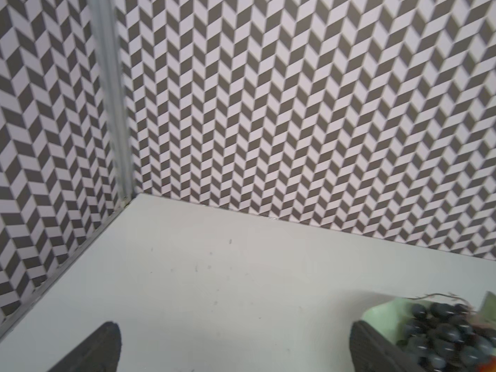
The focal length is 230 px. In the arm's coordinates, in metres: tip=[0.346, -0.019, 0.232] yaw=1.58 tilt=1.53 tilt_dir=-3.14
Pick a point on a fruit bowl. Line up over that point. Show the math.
Fruit bowl: pixel (387, 316)
Spot straight below the gripper: below the picture
Offset right in the picture ~ 0.223 m
Offset up in the picture ~ 0.125 m
Picture right, in the arm's axes = (cos(yaw), sin(yaw)) = (cos(1.58), sin(1.58)) = (-0.009, 1.000)
Picture up, in the arm's axes = (-sin(yaw), cos(yaw)) = (-1.000, -0.009)
Move = offset right * picture right + offset up * picture up = 0.223 * (-0.009, 1.000) + 0.125 * (-1.000, -0.009) = (-0.127, 0.222) m
Goal = tip + move = (0.346, -0.019) + (-0.127, 0.222) = (0.219, 0.203) m
Length of the move = sqrt((-0.127)**2 + 0.222**2) = 0.256 m
Lined up before the move (within 0.02 m)? 0.256 >= 0.02, so no
